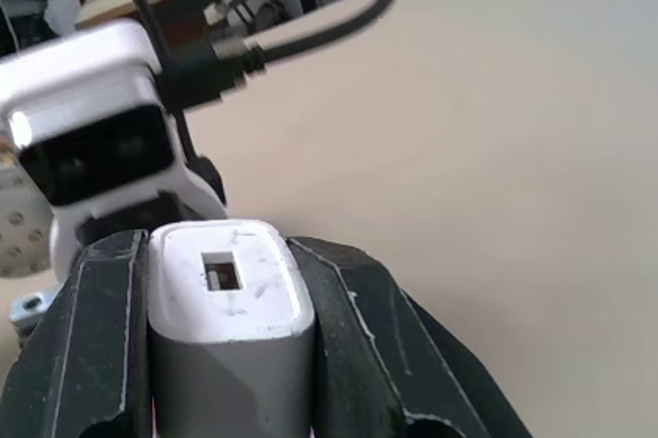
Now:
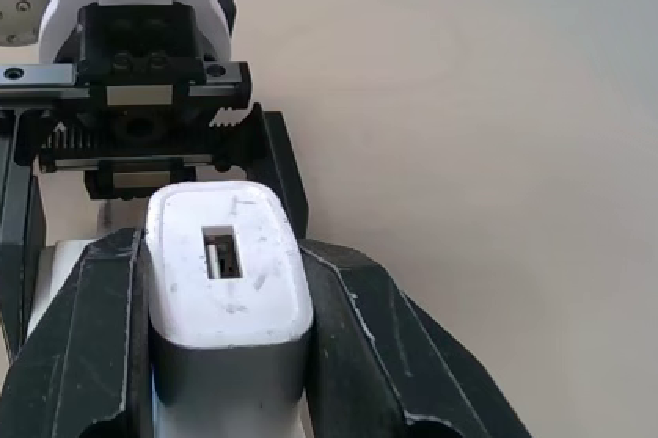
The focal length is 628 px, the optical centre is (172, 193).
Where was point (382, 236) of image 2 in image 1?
hidden
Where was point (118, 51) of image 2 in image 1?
hidden
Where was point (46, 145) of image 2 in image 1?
hidden
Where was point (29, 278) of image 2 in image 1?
out of view
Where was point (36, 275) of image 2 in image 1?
out of view
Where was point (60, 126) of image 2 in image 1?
hidden
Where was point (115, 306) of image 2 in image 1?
on the gripper
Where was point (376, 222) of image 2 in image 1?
hidden
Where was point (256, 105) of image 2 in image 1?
hidden
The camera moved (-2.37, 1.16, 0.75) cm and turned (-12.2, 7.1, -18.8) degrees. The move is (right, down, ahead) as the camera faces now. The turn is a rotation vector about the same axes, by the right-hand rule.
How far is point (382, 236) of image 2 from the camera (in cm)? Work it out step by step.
Same point in image 1: hidden, so can't triangulate
Depth by eye ~ 23.2 cm
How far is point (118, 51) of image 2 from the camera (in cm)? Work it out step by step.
Same point in image 1: hidden, so can't triangulate
Depth by eye ~ 17.4 cm
